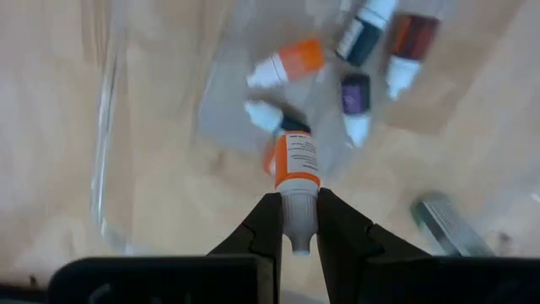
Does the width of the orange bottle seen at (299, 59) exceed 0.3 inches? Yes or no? yes
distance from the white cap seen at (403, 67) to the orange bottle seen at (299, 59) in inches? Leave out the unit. 2.3
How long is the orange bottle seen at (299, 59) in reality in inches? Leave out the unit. 1.9
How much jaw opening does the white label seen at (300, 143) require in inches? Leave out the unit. 0.5
